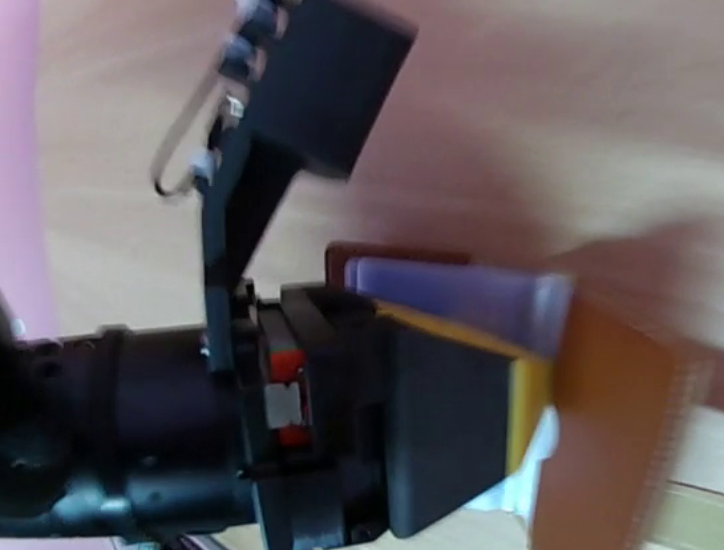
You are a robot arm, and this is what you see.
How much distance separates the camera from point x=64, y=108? approx. 41.8 cm
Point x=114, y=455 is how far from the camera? approx. 11.7 cm
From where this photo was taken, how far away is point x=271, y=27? approx. 12.7 cm
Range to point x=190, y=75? approx. 27.7 cm
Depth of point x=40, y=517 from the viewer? approx. 11.3 cm
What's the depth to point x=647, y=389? approx. 11.9 cm
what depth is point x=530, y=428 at approx. 14.8 cm
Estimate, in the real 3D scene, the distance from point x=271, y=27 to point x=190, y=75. approx. 17.3 cm
